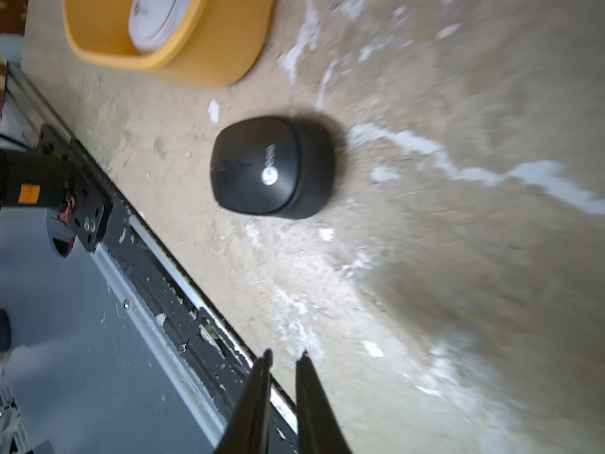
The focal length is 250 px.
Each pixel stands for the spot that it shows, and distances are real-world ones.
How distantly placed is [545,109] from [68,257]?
48.0 cm

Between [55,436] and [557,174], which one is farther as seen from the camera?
[55,436]

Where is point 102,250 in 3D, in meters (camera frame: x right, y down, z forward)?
(-0.238, 0.026, 0.280)

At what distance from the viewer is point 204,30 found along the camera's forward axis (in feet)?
0.425

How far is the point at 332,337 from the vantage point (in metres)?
0.167

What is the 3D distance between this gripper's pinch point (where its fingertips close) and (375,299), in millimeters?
79

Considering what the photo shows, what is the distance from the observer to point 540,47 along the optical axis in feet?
0.393

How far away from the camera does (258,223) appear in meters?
0.188

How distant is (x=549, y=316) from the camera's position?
0.402ft

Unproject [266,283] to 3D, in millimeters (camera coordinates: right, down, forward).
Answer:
(-28, 39, 188)

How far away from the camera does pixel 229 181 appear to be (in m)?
0.166

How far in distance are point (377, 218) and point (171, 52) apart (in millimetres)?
138

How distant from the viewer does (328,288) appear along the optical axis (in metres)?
0.167

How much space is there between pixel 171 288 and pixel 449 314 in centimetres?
22.4

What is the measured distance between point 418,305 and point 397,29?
0.140 meters

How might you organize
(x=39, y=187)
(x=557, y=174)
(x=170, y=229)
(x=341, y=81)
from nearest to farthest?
(x=557, y=174) → (x=341, y=81) → (x=170, y=229) → (x=39, y=187)

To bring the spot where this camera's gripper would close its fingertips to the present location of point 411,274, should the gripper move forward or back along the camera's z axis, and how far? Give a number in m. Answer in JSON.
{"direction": "forward", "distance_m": 0.051}

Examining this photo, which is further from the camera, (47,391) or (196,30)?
(47,391)

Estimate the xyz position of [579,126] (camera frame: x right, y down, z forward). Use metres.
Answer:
(0.113, -0.039, 0.116)

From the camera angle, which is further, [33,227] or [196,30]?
[33,227]

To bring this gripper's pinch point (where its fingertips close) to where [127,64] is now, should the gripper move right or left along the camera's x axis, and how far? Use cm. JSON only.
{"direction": "left", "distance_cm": 8.8}

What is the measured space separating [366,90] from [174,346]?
25.5cm

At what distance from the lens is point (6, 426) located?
0.448m

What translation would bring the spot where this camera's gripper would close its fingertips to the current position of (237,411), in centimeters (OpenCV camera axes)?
(-0.9, -0.4, -2.8)

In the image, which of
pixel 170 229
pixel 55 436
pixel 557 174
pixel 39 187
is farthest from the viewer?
pixel 55 436

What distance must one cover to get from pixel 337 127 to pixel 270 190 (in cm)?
5.6

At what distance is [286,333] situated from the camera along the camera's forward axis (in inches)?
7.19
